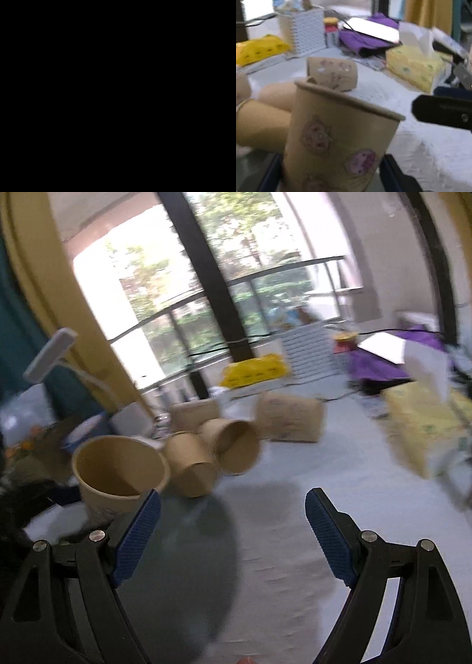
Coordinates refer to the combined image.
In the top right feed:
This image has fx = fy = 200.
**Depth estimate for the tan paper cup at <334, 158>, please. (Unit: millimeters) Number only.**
90

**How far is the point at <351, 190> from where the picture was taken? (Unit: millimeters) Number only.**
97

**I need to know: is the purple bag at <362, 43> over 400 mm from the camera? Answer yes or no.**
Yes.

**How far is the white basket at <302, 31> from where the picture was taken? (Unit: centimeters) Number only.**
44.7

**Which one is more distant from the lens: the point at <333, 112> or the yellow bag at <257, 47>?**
yellow bag at <257, 47>

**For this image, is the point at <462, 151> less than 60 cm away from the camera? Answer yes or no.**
Yes.

